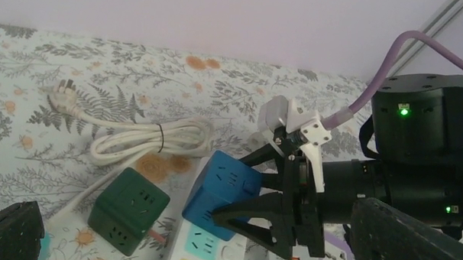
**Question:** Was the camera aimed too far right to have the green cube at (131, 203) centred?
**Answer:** Yes

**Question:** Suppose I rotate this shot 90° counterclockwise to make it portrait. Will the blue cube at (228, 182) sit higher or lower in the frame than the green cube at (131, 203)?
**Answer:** Higher

